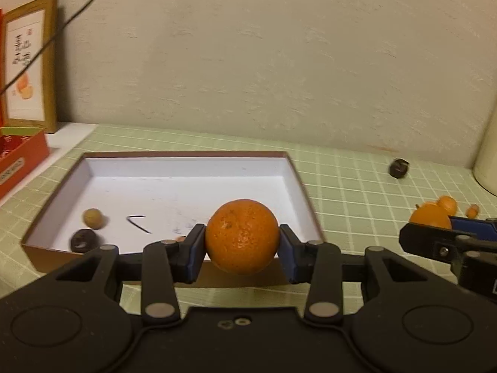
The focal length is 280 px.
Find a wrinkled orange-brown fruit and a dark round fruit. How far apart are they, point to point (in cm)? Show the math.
Wrinkled orange-brown fruit: at (242, 230), depth ≈ 13.2 cm
Dark round fruit: at (84, 240), depth ≈ 27.1 cm
Offset in the image plane ≈ 18.9 cm
Depth offset = 27.1 - 13.2 = 13.9 cm
Distance = √(offset in the image plane² + depth offset²) = √(18.9² + 13.9²) = 23.5 cm
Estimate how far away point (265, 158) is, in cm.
42.5
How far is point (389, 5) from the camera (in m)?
0.412
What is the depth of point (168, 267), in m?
0.084
